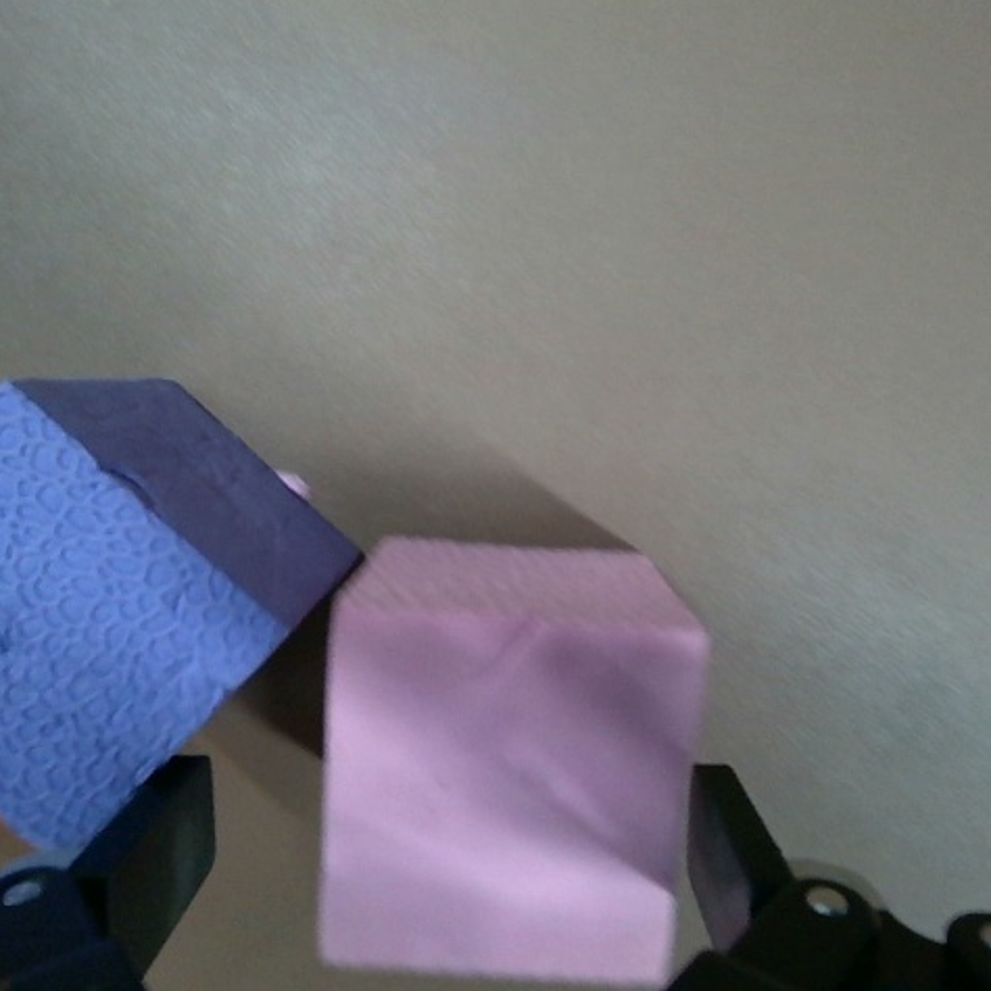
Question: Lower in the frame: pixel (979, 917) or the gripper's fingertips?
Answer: Pixel (979, 917).

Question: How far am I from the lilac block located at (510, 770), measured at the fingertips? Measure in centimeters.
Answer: 3.9 centimeters.

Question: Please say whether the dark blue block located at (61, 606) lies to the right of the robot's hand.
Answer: No.

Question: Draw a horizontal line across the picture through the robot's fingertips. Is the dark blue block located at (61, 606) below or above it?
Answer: Above.

